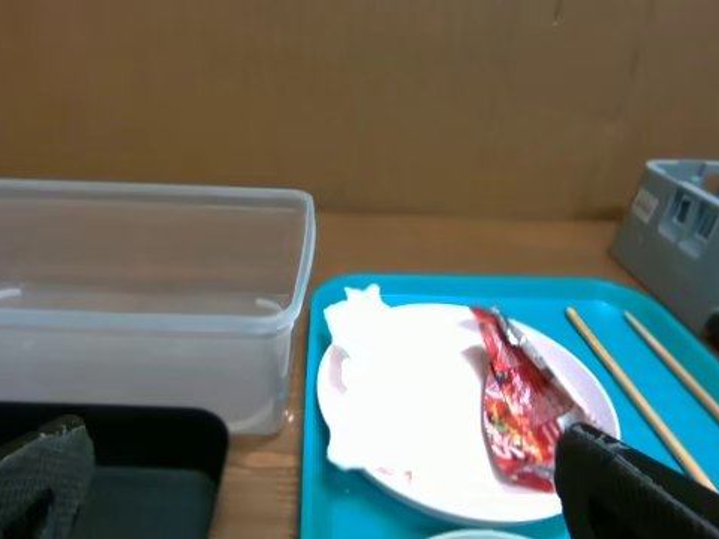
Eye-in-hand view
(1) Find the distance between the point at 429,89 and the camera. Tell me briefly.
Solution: It's about 0.549 metres away.
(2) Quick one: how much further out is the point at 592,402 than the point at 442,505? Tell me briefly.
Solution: The point at 592,402 is farther by 0.075 metres.
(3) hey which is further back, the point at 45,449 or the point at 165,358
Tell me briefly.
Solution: The point at 165,358 is the more distant one.
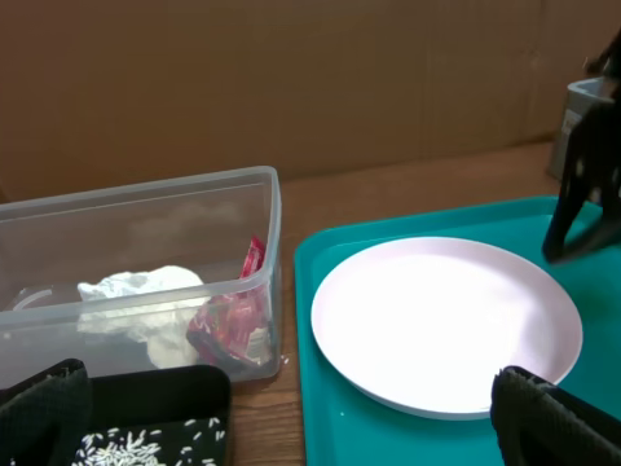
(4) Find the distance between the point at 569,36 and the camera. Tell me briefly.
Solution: It's about 0.541 metres away.
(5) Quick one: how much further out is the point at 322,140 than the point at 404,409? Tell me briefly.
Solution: The point at 322,140 is farther by 0.333 metres.
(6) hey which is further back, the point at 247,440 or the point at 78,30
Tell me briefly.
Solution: The point at 78,30 is the more distant one.
